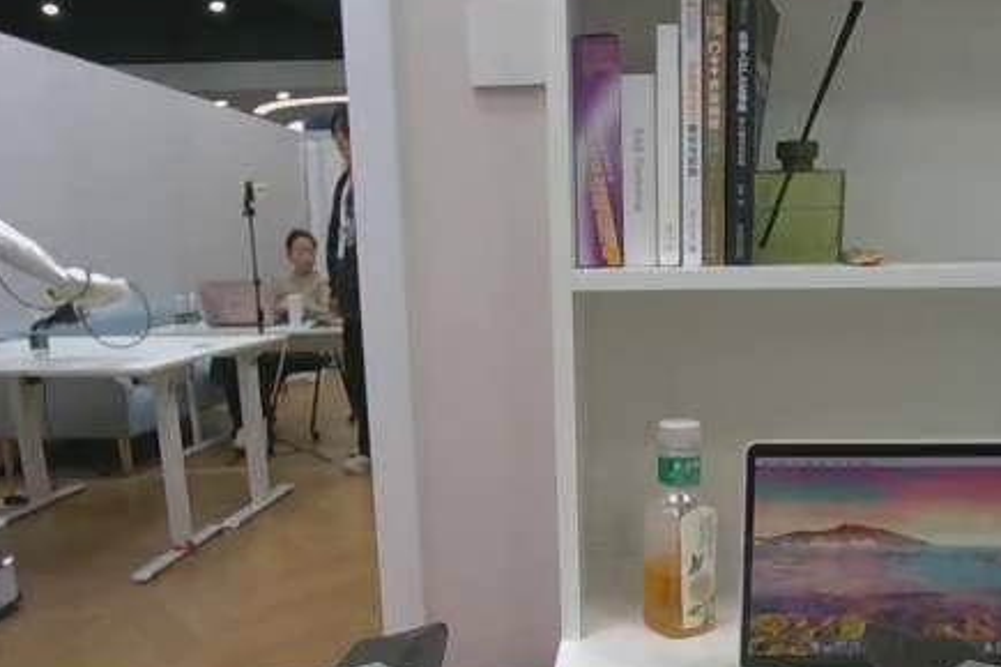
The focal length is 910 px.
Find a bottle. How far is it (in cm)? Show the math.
Pixel: (682, 523)
Endpoints: (679, 419), (679, 635)
Apparent size = 635 - 419 = 216 px
Actual size ≈ 20.3 cm
Distance = focal length * actual size / apparent size = 910 * 20.3 / 216 = 85.5 cm
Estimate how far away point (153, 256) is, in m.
5.167
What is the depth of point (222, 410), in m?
5.127
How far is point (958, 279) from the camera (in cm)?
76.5
